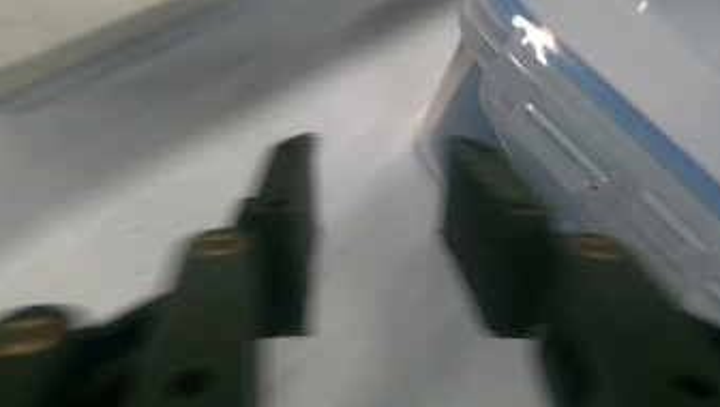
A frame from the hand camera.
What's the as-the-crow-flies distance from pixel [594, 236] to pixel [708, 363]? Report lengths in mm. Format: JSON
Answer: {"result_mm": 25}
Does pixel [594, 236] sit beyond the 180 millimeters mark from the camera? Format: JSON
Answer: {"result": false}
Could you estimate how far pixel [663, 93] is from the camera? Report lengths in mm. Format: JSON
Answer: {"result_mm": 175}
